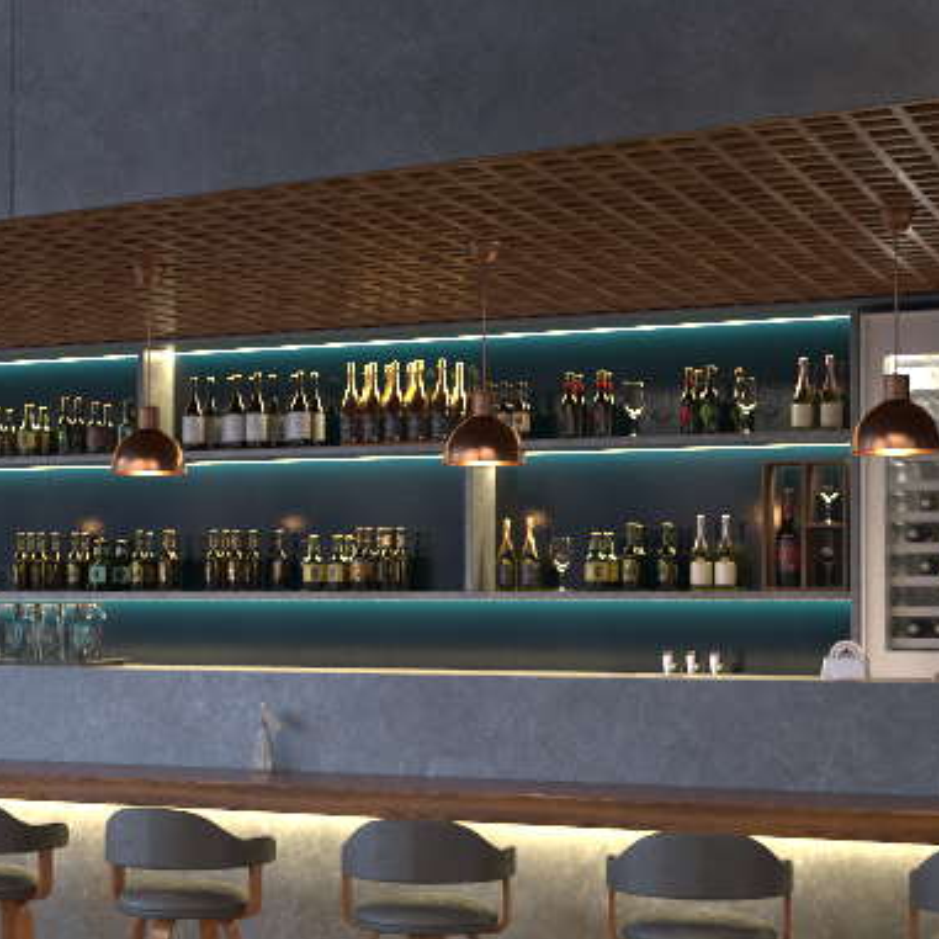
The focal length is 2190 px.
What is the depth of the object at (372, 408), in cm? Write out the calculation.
Edge pixels: (373, 363), (372, 443)
Actual span ~ 31.9 cm
Apparent span = sqrt((373 - 372)**2 + (443 - 363)**2) = 80 px
Depth = focal length * actual span / apparent span = 2190 * 31.9 / 80 = 873.3 cm
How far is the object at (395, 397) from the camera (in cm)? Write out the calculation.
Edge pixels: (394, 360), (394, 444)
Actual span ~ 33.1 cm
Apparent span = 444 - 360 = 84 px
Depth = focal length * actual span / apparent span = 2190 * 33.1 / 84 = 863.0 cm
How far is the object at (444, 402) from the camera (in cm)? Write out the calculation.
Edge pixels: (449, 360), (431, 441)
Actual span ~ 32.4 cm
Apparent span = sqrt((449 - 431)**2 + (441 - 360)**2) = 83 px
Depth = focal length * actual span / apparent span = 2190 * 32.4 / 83 = 854.9 cm
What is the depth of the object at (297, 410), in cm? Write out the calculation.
Edge pixels: (297, 372), (297, 447)
Actual span ~ 30.4 cm
Apparent span = 447 - 372 = 75 px
Depth = focal length * actual span / apparent span = 2190 * 30.4 / 75 = 887.7 cm
